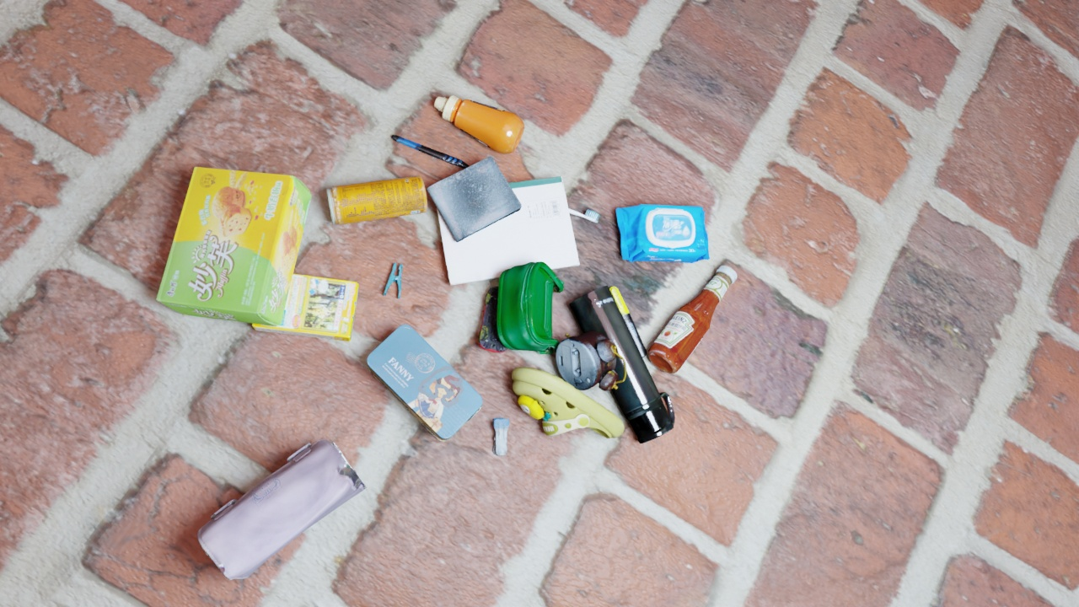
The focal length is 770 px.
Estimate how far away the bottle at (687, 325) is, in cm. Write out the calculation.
Edge pixels: (731, 268), (656, 367)
Physical size parallel to the image plane ≈ 20.1 cm
Apparent size = √((731 − 656)² + (367 − 268)²) = 124 px
Depth = focal length × physical size / apparent size = 770 × 20.1 / 124 = 124.8 cm
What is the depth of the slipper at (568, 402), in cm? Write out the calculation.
Edge pixels: (512, 370), (617, 437)
Physical size parallel to the image plane ≈ 18.5 cm
Apparent size = √((617 − 512)² + (437 − 370)²) = 125 px
Depth = focal length × physical size / apparent size = 770 × 18.5 / 125 = 114.0 cm
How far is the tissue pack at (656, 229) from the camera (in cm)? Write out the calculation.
Edge pixels: (619, 234), (707, 234)
Physical size parallel to the image plane ≈ 14.4 cm
Apparent size = 707 − 619 = 88 px
Depth = focal length × physical size / apparent size = 770 × 14.4 / 88 = 126.0 cm
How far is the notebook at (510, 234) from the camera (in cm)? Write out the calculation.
Edge pixels: (441, 242), (571, 220)
Physical size parallel to the image plane ≈ 20.7 cm
Apparent size = √((571 − 441)² + (242 − 220)²) = 132 px
Depth = focal length × physical size / apparent size = 770 × 20.7 / 132 = 120.8 cm
